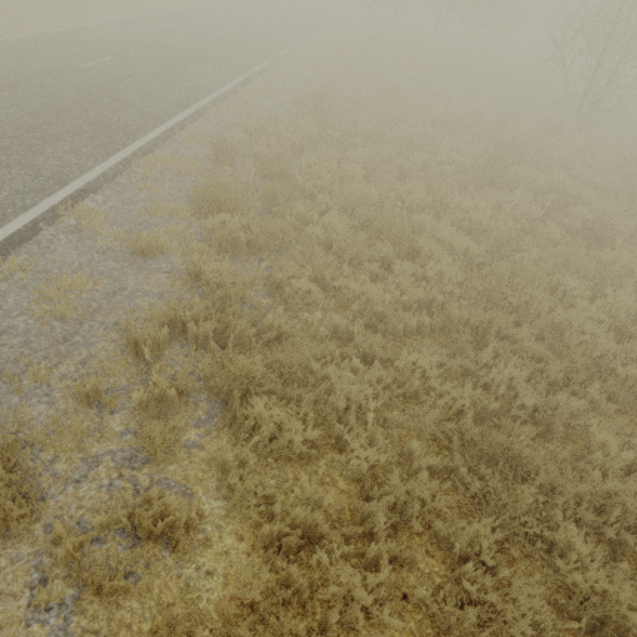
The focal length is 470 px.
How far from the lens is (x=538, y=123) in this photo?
16990 millimetres

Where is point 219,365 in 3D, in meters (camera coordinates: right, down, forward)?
(-0.99, 0.47, 4.59)

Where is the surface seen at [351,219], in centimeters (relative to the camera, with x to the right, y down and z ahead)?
(56, -178, 895)

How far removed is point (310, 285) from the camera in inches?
240

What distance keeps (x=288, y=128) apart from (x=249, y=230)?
17.7 ft

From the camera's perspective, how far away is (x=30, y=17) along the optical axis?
18.0 meters

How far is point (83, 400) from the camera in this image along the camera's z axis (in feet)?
13.6

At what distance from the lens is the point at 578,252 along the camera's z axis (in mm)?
9175

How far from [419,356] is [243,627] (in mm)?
3923

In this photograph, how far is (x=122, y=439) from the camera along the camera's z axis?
4066 millimetres

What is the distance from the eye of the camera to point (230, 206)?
7.15 m

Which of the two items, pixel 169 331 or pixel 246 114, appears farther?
pixel 246 114

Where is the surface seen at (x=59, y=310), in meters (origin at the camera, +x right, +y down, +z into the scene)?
(-2.95, -0.09, 5.10)

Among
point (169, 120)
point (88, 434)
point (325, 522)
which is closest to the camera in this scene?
point (325, 522)

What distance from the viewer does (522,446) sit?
186 inches

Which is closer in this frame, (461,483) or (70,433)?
(70,433)

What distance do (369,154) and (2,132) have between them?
23.7 ft

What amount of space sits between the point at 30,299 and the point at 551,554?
5904mm

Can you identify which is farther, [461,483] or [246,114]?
[246,114]

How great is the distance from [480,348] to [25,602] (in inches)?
227

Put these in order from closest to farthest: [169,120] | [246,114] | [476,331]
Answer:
[476,331] → [169,120] → [246,114]

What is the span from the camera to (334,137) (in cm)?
1233

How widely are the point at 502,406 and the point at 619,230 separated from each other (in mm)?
6436
